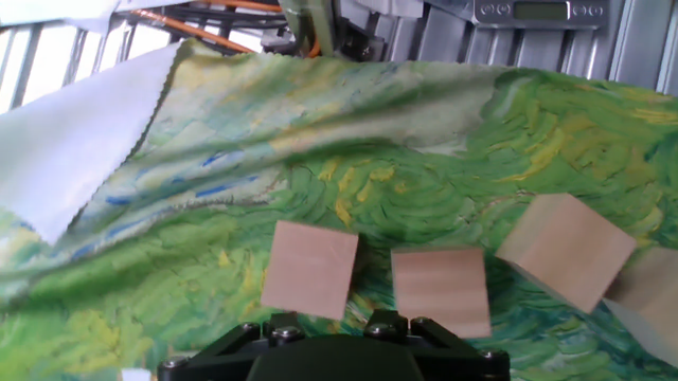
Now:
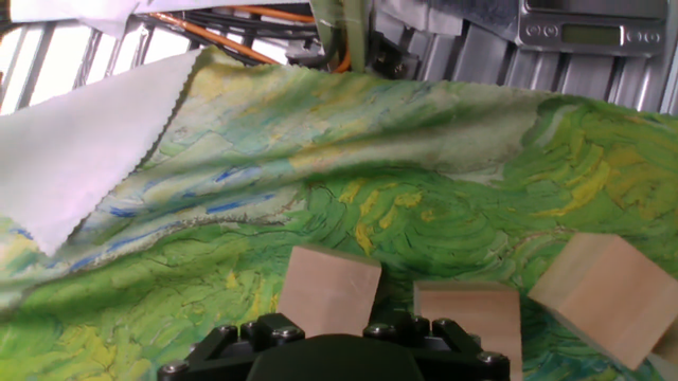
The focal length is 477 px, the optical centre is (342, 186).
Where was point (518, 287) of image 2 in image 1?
[485, 248]
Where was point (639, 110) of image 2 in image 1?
[588, 78]
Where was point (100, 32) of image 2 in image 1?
[85, 31]
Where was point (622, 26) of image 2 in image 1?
[568, 2]
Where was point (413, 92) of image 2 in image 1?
[381, 73]
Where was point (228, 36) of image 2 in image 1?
[205, 28]
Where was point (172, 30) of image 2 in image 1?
[152, 25]
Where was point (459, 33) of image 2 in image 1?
[420, 15]
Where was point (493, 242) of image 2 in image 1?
[460, 209]
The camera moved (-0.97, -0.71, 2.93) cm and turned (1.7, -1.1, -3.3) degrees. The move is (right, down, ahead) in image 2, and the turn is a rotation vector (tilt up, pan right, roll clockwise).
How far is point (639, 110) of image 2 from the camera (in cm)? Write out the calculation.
In image 1: (588, 78)
Lens distortion: small
Corrected for the turn = (588, 78) rotated by (-1.7, 1.1, 3.3) degrees = (604, 106)
Shift in x = 604 - 639 = -35 px
Pixels from centre = 604 - 342 = 262 px
Depth = (focal length * move right - pixels from centre * move ahead) / shift = (477 * (-0.97) - 262 * 2.93) / (-35) = (-462.69 - 767.66) / (-35) = -1230.35 / (-35) = 35.2 cm
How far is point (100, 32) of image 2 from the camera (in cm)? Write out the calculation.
In image 1: (85, 31)
Lens distortion: small
Corrected for the turn = (85, 31) rotated by (-1.7, 1.1, 3.3) degrees = (108, 34)
Shift in x = 108 - 100 = 8 px, too small to triangulate
Depth: about 38.3 cm
